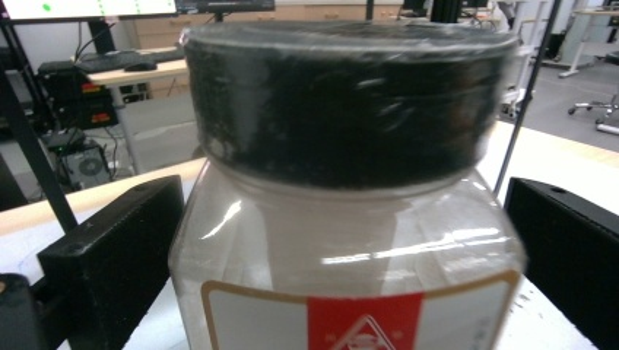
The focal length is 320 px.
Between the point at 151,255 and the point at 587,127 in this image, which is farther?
the point at 587,127

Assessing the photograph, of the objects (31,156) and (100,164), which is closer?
(31,156)

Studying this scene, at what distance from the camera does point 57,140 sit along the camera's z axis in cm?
127.3

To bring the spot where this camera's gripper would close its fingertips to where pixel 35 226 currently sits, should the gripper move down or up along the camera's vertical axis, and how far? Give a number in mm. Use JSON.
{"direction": "down", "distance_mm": 43}

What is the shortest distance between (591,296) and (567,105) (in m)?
3.573

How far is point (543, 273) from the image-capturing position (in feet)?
0.256

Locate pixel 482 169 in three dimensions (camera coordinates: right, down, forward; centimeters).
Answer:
(22.3, -0.7, 40.8)

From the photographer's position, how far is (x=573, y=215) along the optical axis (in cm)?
7.0

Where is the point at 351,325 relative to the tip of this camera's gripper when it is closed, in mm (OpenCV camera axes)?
(-4, 13, -70)

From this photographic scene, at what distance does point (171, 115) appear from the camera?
5.303 feet

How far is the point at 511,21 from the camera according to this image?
2370 mm

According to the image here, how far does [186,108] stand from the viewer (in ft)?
5.423

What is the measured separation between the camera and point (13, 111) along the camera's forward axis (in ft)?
0.745

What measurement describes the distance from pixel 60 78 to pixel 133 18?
48.96 inches

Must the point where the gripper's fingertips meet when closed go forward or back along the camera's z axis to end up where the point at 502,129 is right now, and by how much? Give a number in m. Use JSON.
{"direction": "forward", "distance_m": 0.427}

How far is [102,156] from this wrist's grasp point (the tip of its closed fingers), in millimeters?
1499

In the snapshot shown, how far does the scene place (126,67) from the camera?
1.112 m

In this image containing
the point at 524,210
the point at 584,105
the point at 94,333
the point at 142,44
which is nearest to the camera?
the point at 94,333

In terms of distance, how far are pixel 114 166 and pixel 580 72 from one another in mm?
5055

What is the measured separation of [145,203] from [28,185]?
6.876 feet

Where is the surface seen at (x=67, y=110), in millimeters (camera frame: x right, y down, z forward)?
(-1698, -459, 2203)

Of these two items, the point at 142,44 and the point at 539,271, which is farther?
the point at 142,44

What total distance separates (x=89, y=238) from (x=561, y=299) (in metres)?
0.103

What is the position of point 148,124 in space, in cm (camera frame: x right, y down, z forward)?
(-79.8, -25.1, 155.6)

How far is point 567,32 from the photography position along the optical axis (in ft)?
12.928

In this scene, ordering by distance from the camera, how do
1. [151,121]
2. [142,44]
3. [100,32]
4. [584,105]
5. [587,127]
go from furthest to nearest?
[584,105] → [587,127] → [142,44] → [151,121] → [100,32]

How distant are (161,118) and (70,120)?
3.791ft
